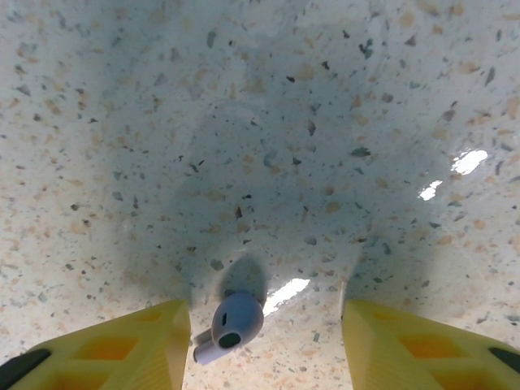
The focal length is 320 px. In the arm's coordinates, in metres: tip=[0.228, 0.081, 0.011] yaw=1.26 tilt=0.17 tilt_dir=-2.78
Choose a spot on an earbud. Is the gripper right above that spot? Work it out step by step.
Earbud: at (237, 324)
Going straight down, the gripper lands at: (265, 316)
Error right in the image ≈ -0.007 m
Error up in the image ≈ 0.003 m
Image right, in the arm's axes = (cos(yaw), sin(yaw)) = (cos(1.26), sin(1.26)) = (0.306, 0.952)
Image up, in the arm's axes = (-sin(yaw), cos(yaw)) = (-0.952, 0.306)
Move = error right · image right + error up · image up = -0.007 · (0.306, 0.952) + 0.003 · (-0.952, 0.306) = (-0.005, -0.006) m
Goal = tip + move = (0.228, 0.081) + (-0.005, -0.006) = (0.223, 0.075) m
Distance to move = √((-0.005)² + (-0.006)²) = 0.008 m
Lined up (within 0.02 m)? 0.008 < 0.02, so yes
